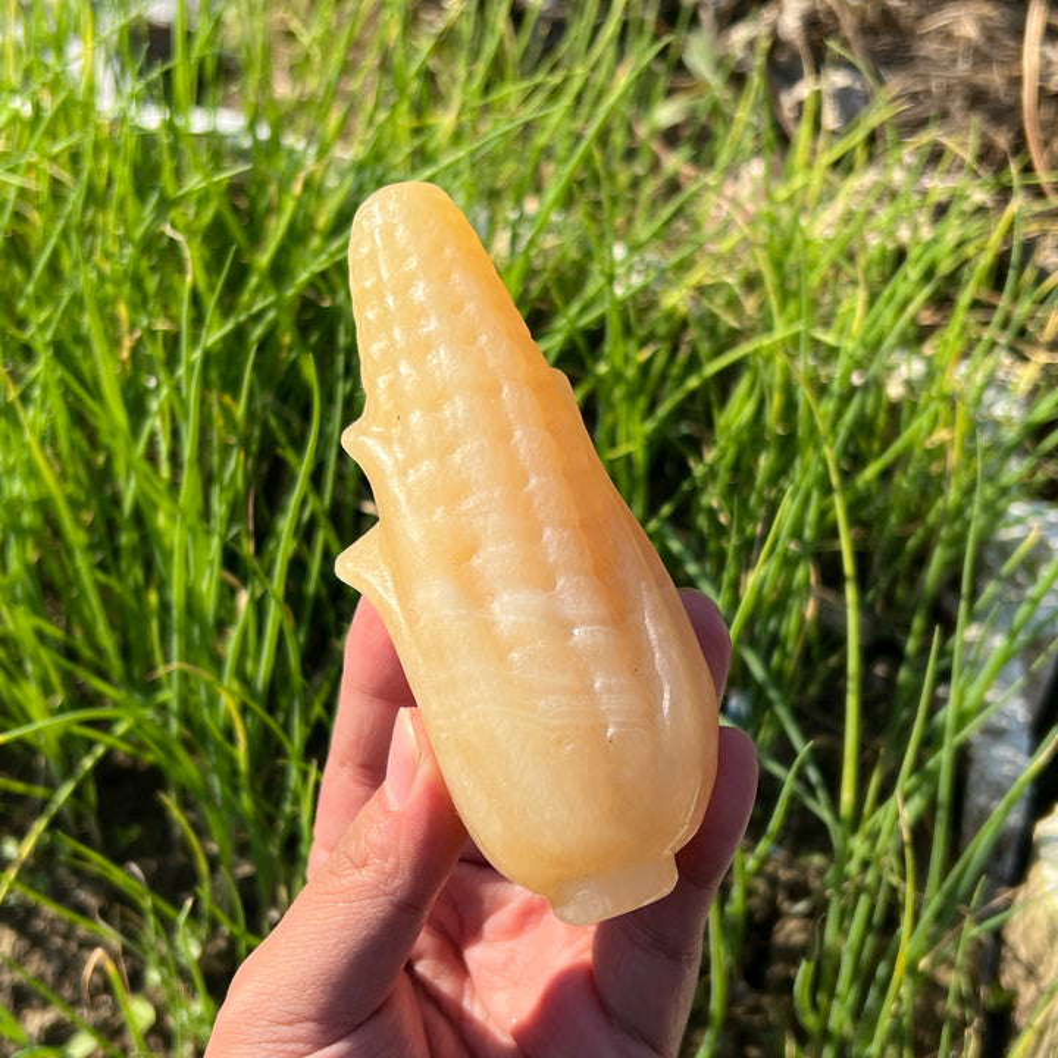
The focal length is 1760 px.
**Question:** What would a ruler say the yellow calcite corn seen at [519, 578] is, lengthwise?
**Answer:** about 12.0cm

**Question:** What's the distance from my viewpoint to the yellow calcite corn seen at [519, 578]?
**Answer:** about 27.7cm

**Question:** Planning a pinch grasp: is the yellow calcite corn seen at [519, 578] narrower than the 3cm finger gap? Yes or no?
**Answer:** no

